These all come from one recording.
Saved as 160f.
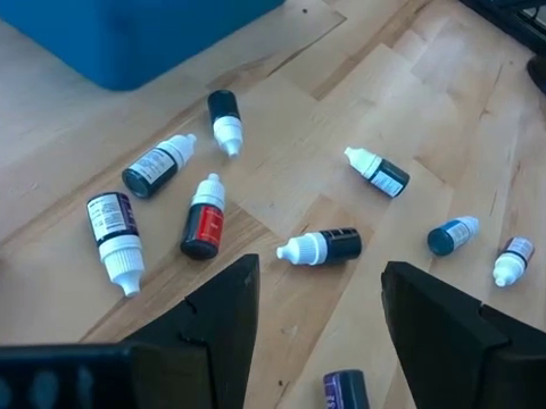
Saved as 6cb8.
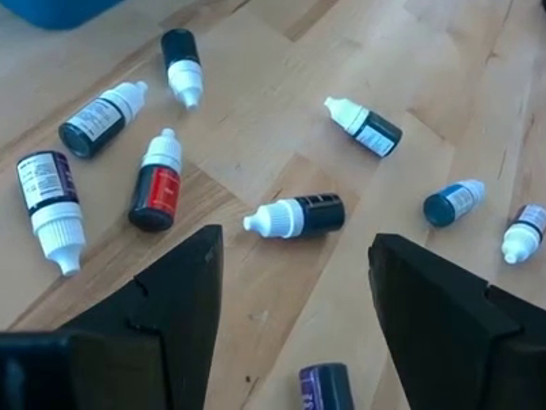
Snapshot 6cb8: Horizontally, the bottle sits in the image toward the left.
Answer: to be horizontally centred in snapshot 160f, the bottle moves right.
